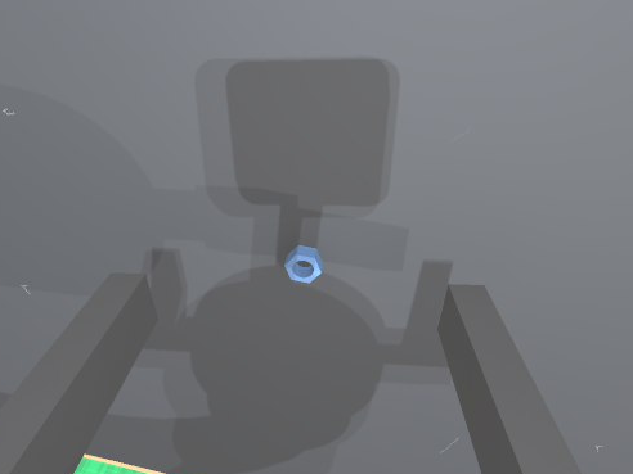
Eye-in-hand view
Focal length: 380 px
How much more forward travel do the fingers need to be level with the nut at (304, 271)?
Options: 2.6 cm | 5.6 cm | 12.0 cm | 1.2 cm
2.6 cm
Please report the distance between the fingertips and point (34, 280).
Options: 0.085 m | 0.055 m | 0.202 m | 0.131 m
0.131 m
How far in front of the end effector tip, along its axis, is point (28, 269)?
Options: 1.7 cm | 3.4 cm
3.4 cm
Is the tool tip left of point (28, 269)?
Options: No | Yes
No
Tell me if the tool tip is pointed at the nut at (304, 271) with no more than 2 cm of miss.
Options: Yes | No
Yes
